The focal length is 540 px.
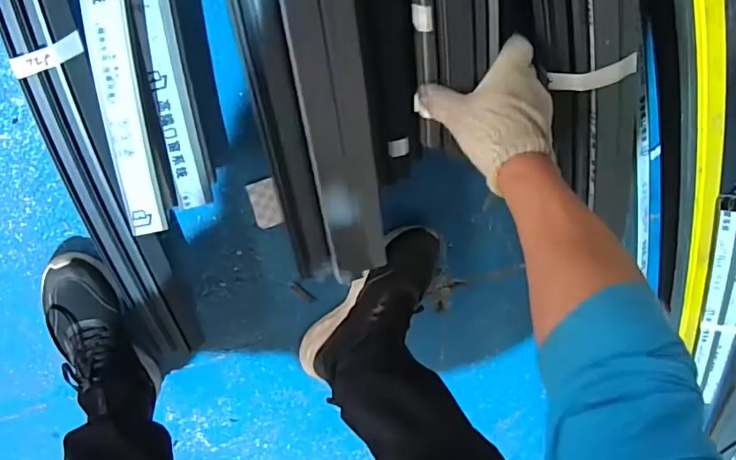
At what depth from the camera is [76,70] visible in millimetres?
394

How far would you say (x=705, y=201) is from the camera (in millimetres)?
595

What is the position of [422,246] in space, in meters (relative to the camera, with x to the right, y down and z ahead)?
(0.066, 0.019, 0.662)

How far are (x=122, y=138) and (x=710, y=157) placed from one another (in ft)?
2.04

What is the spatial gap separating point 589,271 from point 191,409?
23.77 inches

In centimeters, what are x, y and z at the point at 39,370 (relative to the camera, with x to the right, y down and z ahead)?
(-42.7, 17.3, 59.2)

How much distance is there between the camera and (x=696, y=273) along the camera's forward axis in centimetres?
68.3

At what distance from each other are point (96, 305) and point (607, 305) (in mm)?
491

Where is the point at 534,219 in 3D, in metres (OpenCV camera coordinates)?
(0.123, -0.009, 0.389)

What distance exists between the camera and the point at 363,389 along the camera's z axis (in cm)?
56.6

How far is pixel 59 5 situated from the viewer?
1.180ft

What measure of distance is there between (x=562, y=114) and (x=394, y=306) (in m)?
0.30

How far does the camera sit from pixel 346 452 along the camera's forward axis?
3.051 ft

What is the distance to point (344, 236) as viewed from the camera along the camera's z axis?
0.57 m

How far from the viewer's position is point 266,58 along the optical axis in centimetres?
45.1

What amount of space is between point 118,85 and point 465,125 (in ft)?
0.96

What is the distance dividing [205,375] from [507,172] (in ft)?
1.62

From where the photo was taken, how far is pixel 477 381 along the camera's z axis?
3.220 feet
